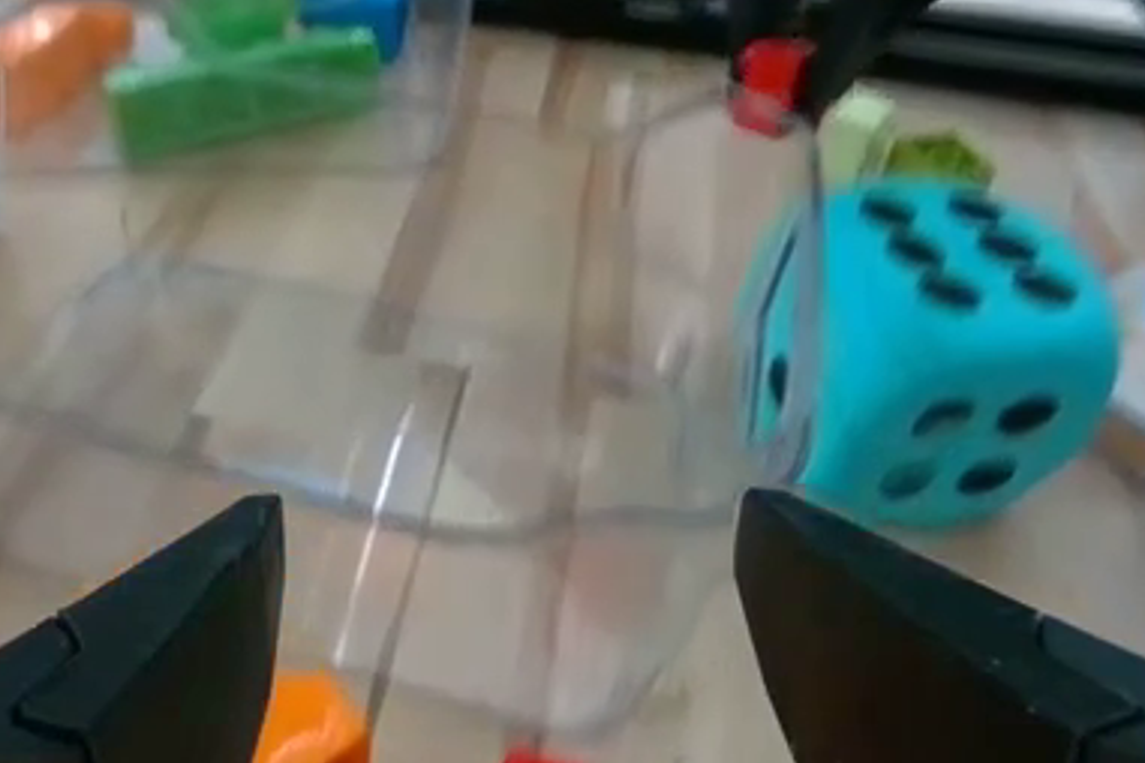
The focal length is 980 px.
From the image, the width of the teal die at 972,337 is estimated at 8 centimeters.
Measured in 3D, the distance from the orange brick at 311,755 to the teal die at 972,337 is 20 centimeters.
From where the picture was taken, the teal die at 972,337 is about 26 centimeters away.
